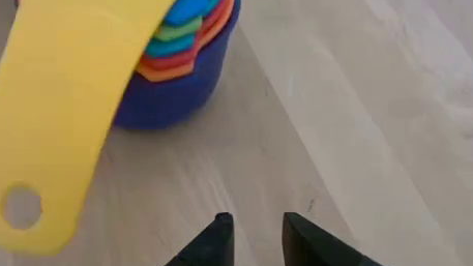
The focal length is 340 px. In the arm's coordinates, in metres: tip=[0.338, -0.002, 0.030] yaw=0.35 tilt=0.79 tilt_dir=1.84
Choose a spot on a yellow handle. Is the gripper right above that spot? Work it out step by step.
Yellow handle: pixel (47, 136)
Spot straight below the gripper: (241, 249)
Offset right in the picture ≈ -0.058 m
Offset up in the picture ≈ 0.015 m
Picture right, in the arm's axes = (cos(yaw), sin(yaw)) = (cos(0.35), sin(0.35)) = (0.939, 0.343)
Picture up, in the arm's axes = (-sin(yaw), cos(yaw)) = (-0.343, 0.939)
Move = offset right · picture right + offset up · picture up = -0.058 · (0.939, 0.343) + 0.015 · (-0.343, 0.939) = (-0.060, -0.006) m
New position = tip + move = (0.338, -0.002) + (-0.060, -0.006) = (0.278, -0.008) m
Length of the move = √((-0.060)² + (-0.006)²) = 0.060 m
Lined up (within 0.02 m)? 0.060 ≥ 0.02, so no
